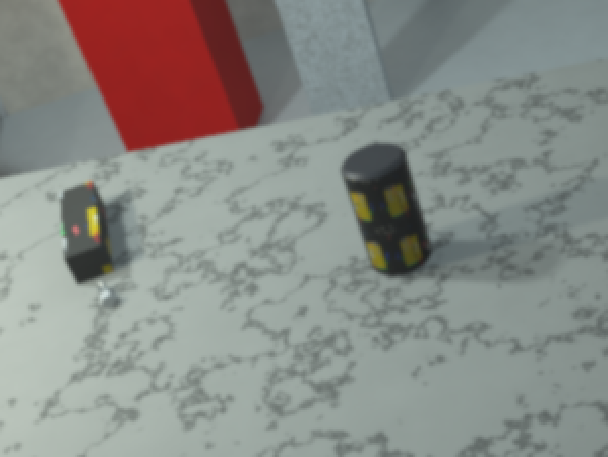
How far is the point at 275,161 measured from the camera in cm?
137.3

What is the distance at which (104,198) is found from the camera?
142.9 cm

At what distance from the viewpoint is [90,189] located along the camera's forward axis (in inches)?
53.87

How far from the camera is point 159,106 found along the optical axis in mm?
2943

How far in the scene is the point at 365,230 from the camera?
3.454 ft

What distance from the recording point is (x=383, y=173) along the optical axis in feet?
3.307
